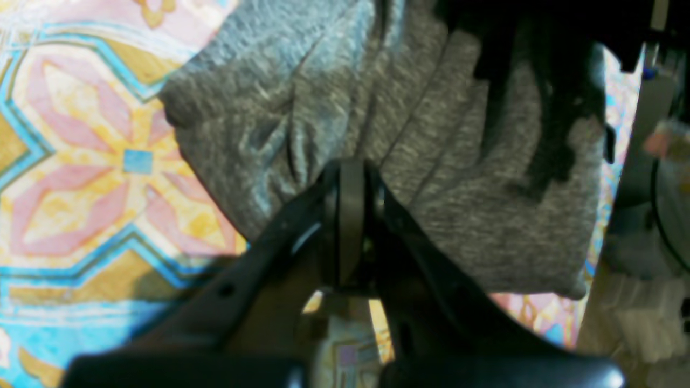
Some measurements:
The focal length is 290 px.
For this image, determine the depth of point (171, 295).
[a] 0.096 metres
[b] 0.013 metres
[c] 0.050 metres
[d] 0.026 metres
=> [a]
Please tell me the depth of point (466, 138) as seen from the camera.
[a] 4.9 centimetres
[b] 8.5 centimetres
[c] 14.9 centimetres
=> [c]
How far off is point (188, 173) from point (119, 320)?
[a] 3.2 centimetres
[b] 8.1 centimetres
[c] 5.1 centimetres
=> [c]
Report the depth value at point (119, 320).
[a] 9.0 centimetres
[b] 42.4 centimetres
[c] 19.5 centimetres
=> [a]
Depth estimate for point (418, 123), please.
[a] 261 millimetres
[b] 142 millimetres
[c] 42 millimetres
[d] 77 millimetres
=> [b]
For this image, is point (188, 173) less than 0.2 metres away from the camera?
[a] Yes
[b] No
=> [a]
